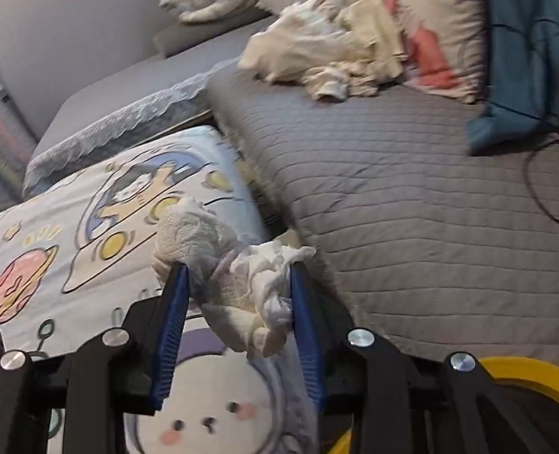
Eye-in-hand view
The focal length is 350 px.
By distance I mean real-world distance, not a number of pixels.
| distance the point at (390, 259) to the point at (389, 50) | 58.8 cm |
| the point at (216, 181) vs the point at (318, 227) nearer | the point at (216, 181) |
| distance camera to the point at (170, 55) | 180.9 cm |
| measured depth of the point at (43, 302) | 40.0 cm |
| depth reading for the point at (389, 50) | 78.2 cm |
